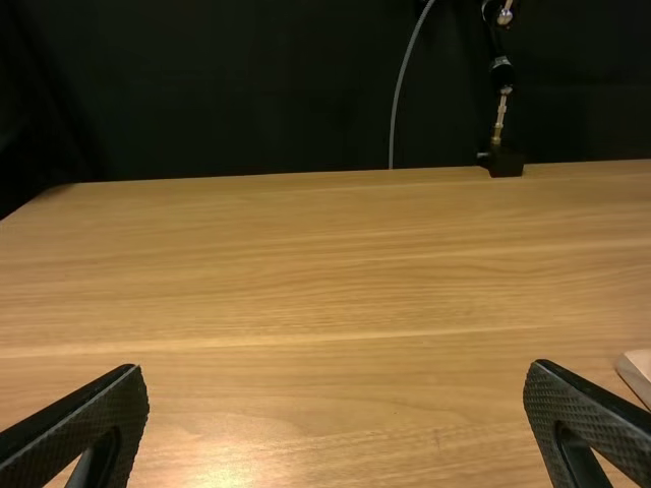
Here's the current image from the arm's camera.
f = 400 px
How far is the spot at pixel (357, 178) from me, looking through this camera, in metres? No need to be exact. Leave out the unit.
0.59
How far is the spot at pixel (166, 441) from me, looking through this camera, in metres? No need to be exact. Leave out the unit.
0.24
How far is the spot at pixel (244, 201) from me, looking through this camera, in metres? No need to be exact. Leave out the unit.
0.53
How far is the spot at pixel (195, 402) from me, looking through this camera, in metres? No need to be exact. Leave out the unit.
0.26
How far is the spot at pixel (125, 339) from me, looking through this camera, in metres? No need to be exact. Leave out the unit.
0.32
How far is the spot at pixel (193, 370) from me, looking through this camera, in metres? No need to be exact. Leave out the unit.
0.29
